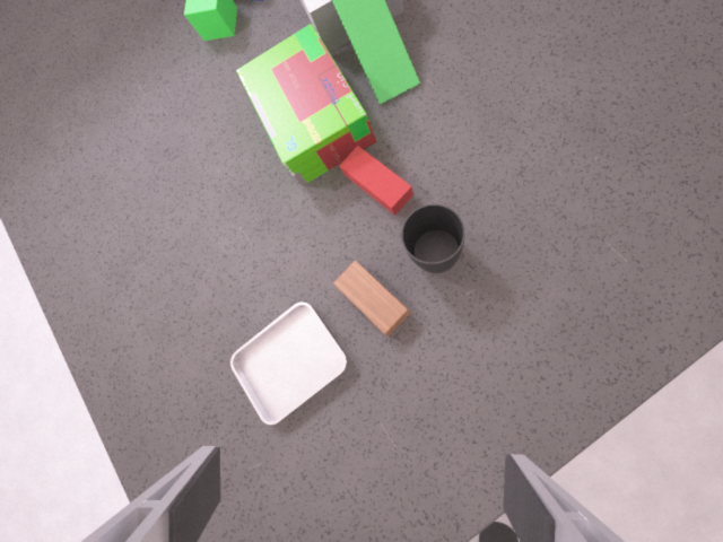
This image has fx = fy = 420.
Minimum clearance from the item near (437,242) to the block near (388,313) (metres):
0.035
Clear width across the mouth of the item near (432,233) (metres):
0.050
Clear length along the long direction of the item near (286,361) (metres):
0.095
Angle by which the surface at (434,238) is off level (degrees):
0
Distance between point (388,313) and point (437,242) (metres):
0.084
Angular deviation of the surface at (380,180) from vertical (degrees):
90
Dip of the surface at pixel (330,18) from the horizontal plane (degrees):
90
